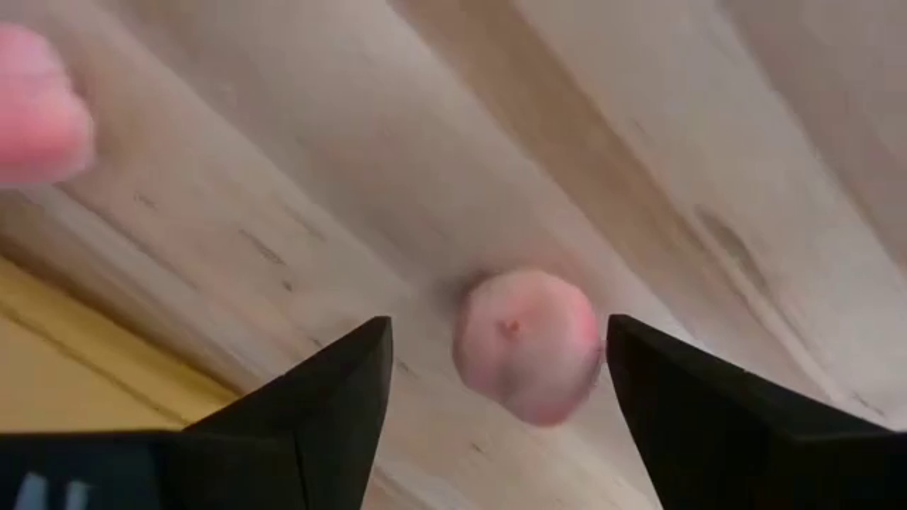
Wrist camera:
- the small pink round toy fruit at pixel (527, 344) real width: 31 mm
